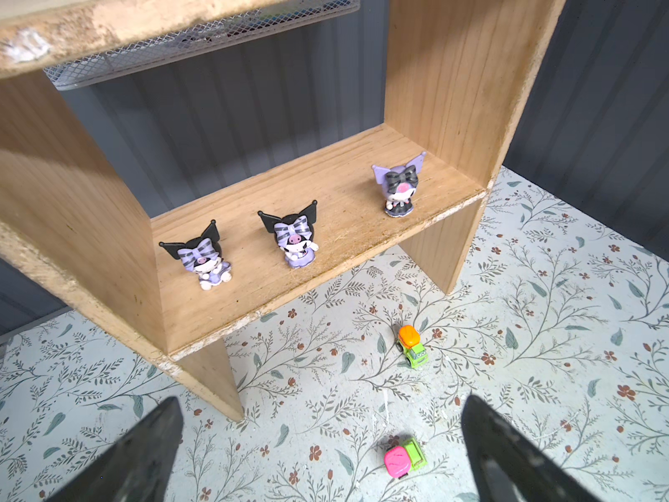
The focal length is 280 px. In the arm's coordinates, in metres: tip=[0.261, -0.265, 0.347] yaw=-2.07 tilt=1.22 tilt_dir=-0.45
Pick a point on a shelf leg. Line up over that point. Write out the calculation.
Shelf leg: pixel (436, 248)
Where the gripper would land: (353, 497)
Offset right in the image ~ 0.161 m
Offset up in the image ~ 0.287 m
Image right, in the arm's axes = (cos(yaw), sin(yaw)) = (cos(-2.07), sin(-2.07)) = (-0.479, -0.878)
Image up, in the arm's axes = (-sin(yaw), cos(yaw)) = (0.878, -0.479)
Move = offset right * image right + offset up * image up = 0.161 * (-0.479, -0.878) + 0.287 * (0.878, -0.479) = (0.175, -0.279) m
New position = tip + move = (0.261, -0.265) + (0.175, -0.279) = (0.436, -0.544) m
Length of the move = sqrt(0.175**2 + (-0.279)**2) = 0.329 m
Lined up before moving (within 0.02 m)? 0.329 >= 0.02, so no
